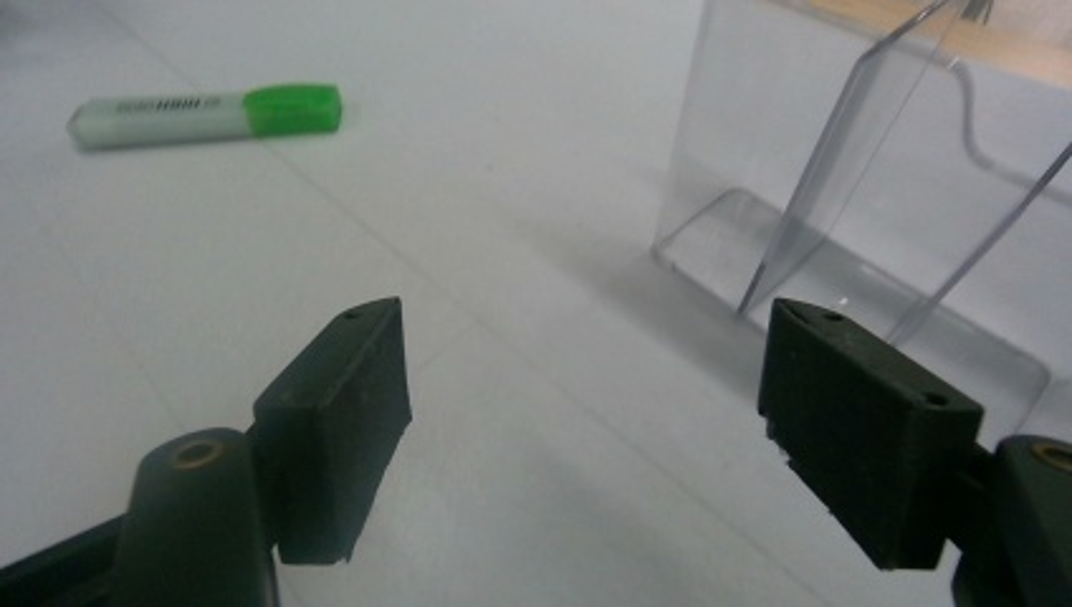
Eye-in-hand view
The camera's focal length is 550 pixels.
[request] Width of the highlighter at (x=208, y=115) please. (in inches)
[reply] 0.9 inches.
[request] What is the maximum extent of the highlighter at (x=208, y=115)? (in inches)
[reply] 4.9 inches.
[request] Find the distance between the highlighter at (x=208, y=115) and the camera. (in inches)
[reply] 9.9 inches.
